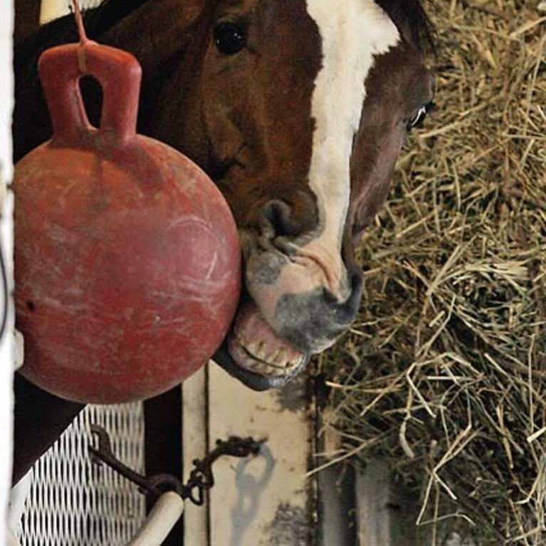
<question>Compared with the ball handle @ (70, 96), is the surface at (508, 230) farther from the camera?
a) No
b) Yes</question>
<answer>b)</answer>
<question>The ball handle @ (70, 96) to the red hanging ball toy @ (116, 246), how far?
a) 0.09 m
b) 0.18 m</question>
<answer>b)</answer>
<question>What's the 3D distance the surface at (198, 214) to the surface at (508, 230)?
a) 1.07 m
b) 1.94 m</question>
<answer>a)</answer>
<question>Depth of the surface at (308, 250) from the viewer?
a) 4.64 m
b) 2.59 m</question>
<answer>b)</answer>
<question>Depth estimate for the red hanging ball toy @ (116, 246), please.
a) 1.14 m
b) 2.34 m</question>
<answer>b)</answer>
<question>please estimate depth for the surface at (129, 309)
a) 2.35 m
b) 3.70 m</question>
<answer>a)</answer>
